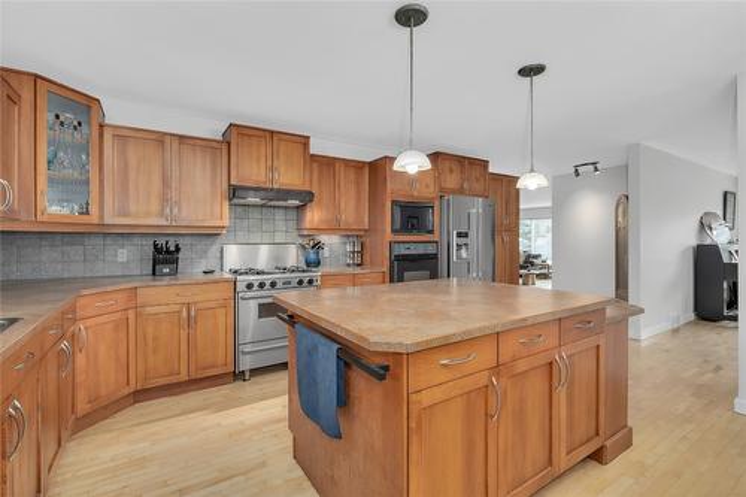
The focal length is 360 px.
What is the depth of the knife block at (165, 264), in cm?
324.0
